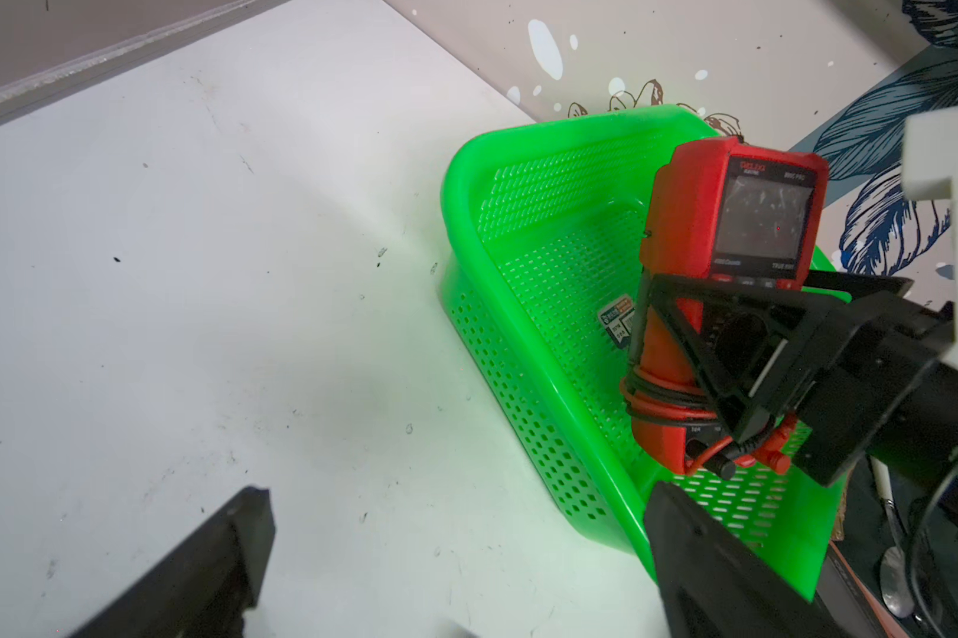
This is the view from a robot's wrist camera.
Prompt: Would pushing the sticker at pixel x=615, y=317 toward the gripper mean moving it leftward in the camera's view?
Response: Yes.

Prompt: Going from the bottom of the image toward the top, which do you get to later: the sticker at pixel x=615, y=317 or the red-edged meter at pixel x=737, y=196?
Response: The red-edged meter.

Prompt: Sweeping left in the camera image, does the gripper travel away from or toward the red-edged meter at pixel x=737, y=196?
Response: Away from.

Prompt: Hooking the red-edged meter at pixel x=737, y=196 and towing it leftward across the picture would take it which way, away from the centre or toward the centre?
Response: Toward the centre.

